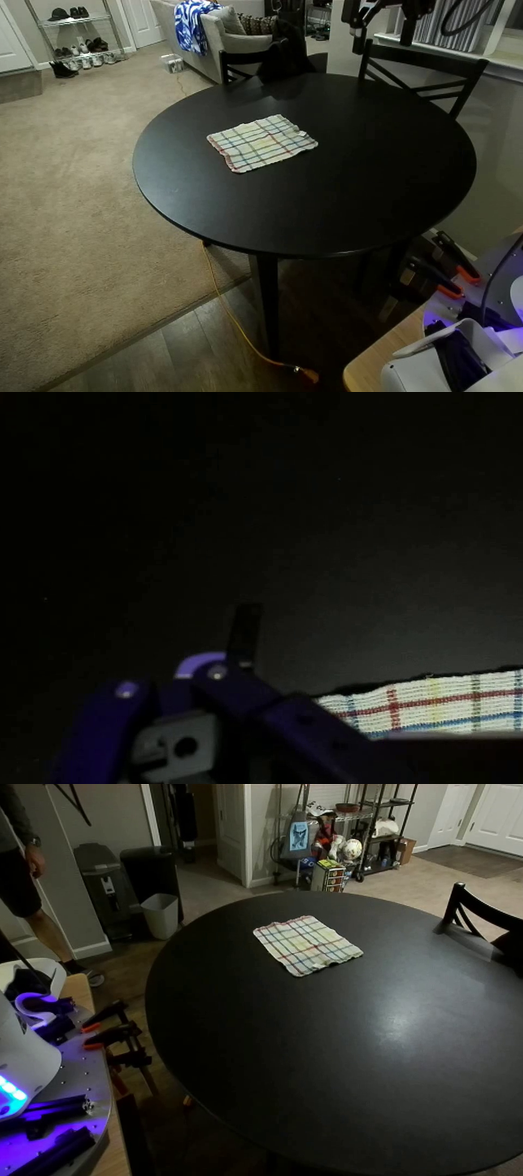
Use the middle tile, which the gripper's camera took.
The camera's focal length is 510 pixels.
Q1. ok so the spot at (x=509, y=411) and the spot at (x=208, y=639), which one is further away from the camera in this shot
A1. The spot at (x=208, y=639) sits farther back.

Q2. Which is closer to where the photo was taken from, the spot at (x=239, y=673) or the spot at (x=393, y=551)?
A2. The spot at (x=239, y=673), I think.

Q3. How far away from the viewer does the spot at (x=392, y=668) sit?
A3. 517 millimeters.

Q4. For this image, determine the depth of the white checked cloth at (x=452, y=705).
A4. Estimated at 521 millimeters.

Q5. Less than 200 millimeters between the lens and the spot at (x=296, y=582)?
A5. No

Q6. depth of the spot at (x=452, y=497)
A6. Approximately 458 millimeters.

